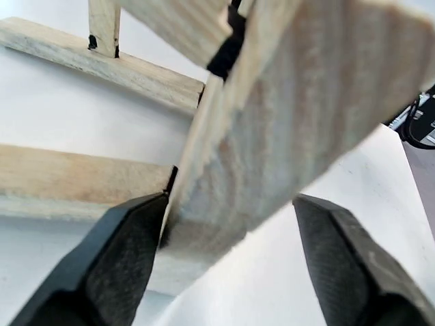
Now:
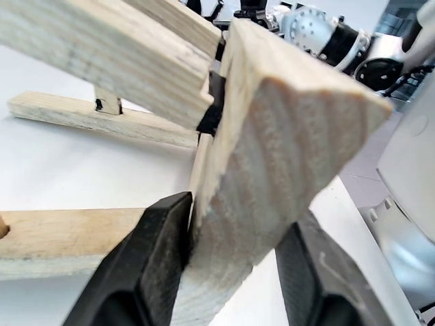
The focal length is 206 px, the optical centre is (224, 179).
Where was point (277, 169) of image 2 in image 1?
moved
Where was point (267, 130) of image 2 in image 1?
moved
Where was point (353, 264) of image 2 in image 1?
on the gripper
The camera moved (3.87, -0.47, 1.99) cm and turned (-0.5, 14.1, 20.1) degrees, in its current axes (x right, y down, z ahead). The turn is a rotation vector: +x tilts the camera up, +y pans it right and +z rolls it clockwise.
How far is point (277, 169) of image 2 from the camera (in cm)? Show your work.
In image 1: it moved, so can't triangulate
Depth by eye ≈ 5.5 cm
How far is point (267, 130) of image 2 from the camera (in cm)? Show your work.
In image 1: it moved, so can't triangulate
Depth by eye ≈ 5.0 cm
